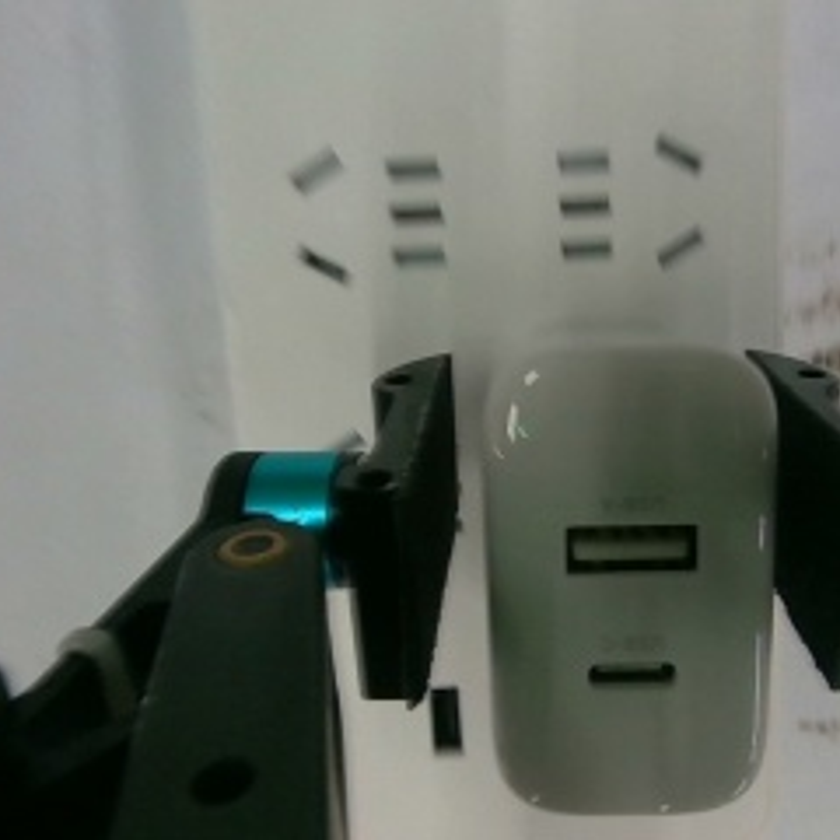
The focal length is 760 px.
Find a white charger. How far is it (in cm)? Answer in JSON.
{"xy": [631, 435], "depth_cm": 8.4}
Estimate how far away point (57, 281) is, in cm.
14.1
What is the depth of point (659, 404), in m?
0.083
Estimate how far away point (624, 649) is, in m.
0.086
